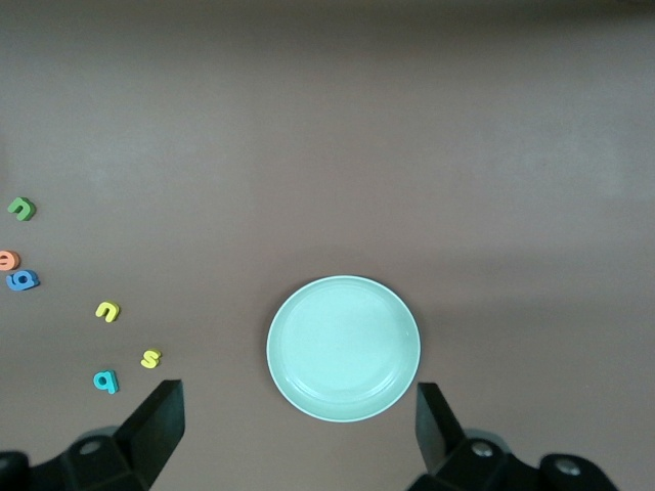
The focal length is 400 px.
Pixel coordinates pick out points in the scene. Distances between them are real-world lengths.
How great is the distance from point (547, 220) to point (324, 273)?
30.3 centimetres

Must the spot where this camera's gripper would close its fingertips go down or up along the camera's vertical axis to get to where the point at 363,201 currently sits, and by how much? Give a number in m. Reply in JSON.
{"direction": "up", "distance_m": 0.120}

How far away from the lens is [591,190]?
1.705 ft

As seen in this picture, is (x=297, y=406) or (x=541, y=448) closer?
(x=297, y=406)

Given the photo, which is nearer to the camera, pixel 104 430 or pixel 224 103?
pixel 224 103

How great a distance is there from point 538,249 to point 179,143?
1.606ft

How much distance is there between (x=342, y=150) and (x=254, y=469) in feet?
1.496

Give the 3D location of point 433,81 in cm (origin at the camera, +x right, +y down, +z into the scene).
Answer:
(13.1, -21.0, 49.9)

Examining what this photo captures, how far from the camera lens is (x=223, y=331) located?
53.0 centimetres

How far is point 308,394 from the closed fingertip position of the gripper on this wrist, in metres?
0.395

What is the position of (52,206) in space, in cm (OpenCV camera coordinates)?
(-35.7, -5.3, 50.6)

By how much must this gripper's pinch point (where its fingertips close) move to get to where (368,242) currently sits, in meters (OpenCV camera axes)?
(0.062, -0.065, 0.357)

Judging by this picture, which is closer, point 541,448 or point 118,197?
point 118,197

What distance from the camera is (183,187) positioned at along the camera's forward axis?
1.662ft

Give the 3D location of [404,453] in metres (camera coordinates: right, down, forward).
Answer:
(0.106, 0.292, 0.557)

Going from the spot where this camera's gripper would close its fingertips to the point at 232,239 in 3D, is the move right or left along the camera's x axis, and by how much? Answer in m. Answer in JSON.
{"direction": "left", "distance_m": 0.116}

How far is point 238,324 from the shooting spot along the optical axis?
1.738 feet

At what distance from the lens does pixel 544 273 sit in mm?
531

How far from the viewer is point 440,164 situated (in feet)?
1.676

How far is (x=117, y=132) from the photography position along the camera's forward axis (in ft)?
1.630

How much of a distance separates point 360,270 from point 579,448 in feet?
1.347

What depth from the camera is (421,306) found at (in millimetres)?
532

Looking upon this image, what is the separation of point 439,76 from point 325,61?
0.145 meters

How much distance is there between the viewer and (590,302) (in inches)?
21.15

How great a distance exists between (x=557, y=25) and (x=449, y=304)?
1.249ft
